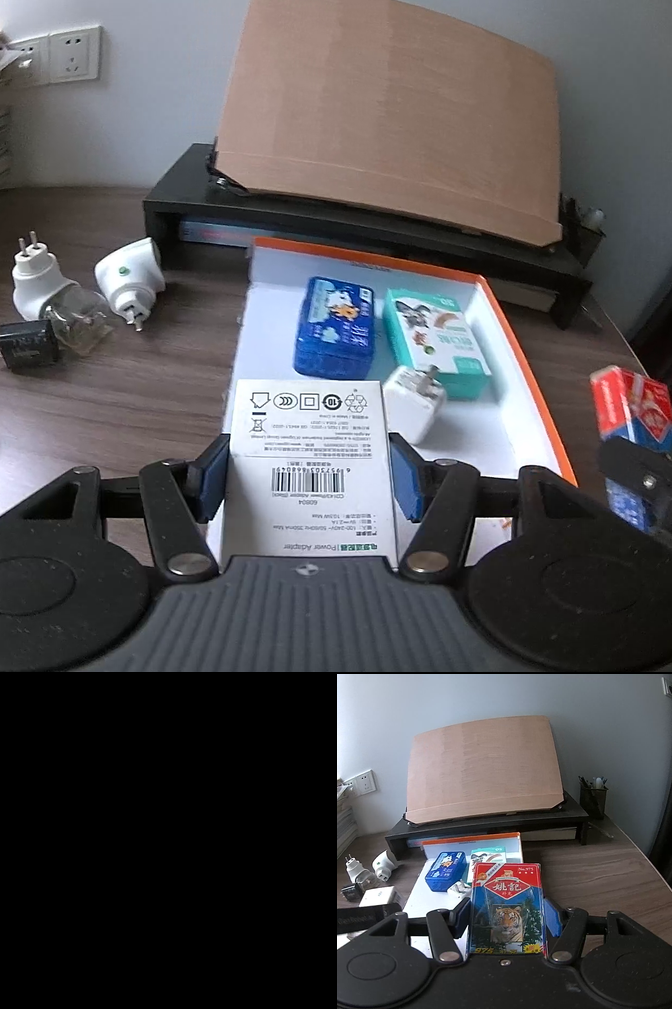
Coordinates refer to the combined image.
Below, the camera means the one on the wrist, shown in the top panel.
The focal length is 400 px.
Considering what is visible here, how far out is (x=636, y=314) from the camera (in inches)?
29.03

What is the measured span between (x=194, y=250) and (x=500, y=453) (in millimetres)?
353

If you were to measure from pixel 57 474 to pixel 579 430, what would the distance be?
0.43 m

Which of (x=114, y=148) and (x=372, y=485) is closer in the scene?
(x=372, y=485)

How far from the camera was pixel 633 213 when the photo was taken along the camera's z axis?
0.58 metres

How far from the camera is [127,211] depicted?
44.8 centimetres

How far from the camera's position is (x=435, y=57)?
366 millimetres

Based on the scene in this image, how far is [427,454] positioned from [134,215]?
42.8 cm

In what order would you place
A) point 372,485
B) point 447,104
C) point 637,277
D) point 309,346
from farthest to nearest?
point 637,277 > point 447,104 > point 309,346 > point 372,485

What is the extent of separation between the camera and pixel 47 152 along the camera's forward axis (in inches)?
17.74

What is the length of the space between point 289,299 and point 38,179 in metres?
0.48

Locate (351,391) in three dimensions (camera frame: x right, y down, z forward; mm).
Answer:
(6, 21, 153)

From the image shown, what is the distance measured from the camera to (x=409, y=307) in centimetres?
34.7

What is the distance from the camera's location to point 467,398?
1.063 feet

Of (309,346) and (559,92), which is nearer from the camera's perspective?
(309,346)

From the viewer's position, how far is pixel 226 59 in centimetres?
41.4

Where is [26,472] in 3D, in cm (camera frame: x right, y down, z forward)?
(-19.8, 8.7, 19.2)
